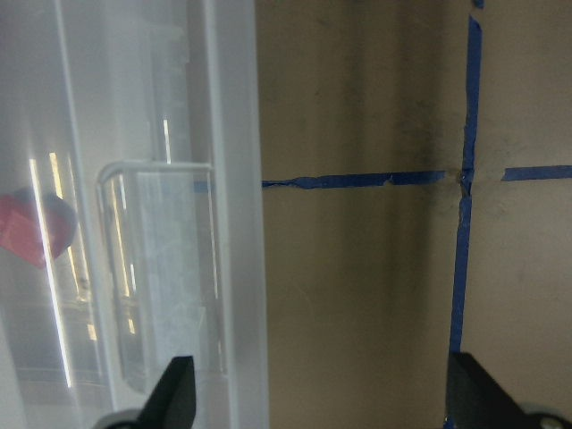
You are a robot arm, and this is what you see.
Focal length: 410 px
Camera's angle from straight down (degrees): 15
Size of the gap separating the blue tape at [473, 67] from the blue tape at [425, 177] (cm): 1.1
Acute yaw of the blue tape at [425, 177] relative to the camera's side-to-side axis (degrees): 3
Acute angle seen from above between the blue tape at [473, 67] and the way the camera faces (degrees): 7
